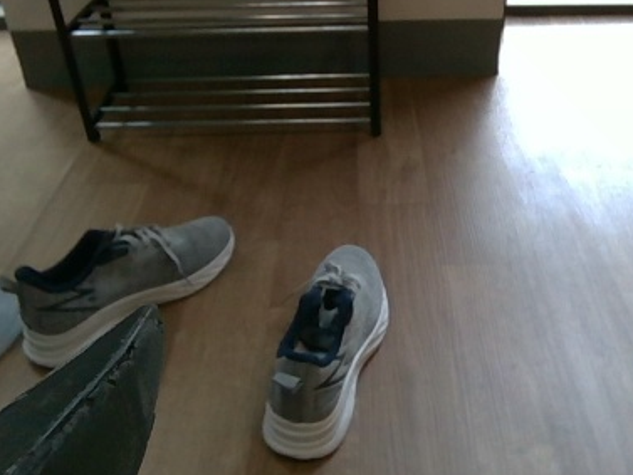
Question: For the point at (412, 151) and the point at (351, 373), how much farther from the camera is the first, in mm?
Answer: About 411 mm.

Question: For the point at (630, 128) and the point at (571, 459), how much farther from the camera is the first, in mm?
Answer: About 483 mm.

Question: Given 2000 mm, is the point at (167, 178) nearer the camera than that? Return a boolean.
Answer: True

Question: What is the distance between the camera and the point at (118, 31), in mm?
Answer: About 1197 mm.

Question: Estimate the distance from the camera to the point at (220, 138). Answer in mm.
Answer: About 1162 mm.

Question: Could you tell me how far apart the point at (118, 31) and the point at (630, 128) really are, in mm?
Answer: About 926 mm.

